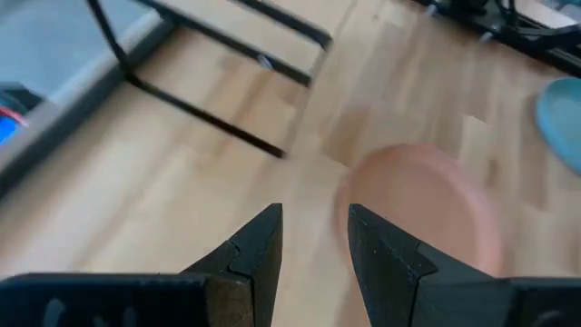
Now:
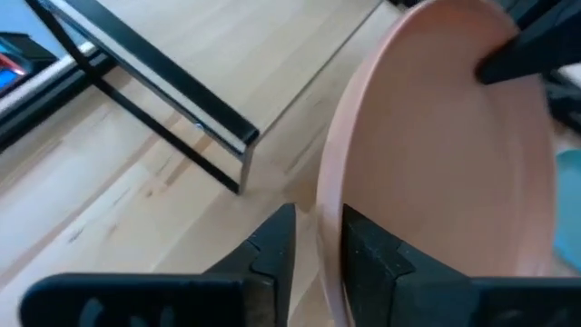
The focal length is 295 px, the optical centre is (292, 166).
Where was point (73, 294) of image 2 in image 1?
on the gripper
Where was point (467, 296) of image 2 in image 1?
on the gripper
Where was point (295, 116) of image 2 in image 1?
[314, 86]
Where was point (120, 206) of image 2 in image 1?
[176, 183]
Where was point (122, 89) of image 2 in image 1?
[154, 83]
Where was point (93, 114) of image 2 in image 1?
[133, 107]
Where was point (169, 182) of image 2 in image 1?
[216, 155]
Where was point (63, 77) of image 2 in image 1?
[102, 77]
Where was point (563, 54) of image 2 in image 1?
moved
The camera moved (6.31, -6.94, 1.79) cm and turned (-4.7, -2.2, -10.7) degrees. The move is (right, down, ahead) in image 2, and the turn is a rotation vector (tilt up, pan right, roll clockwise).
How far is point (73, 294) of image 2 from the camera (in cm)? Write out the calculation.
In image 1: it moves with the camera, so can't triangulate
Estimated depth: about 3.4 cm
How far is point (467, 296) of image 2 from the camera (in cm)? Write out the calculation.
In image 1: it moves with the camera, so can't triangulate
Estimated depth: about 3.9 cm
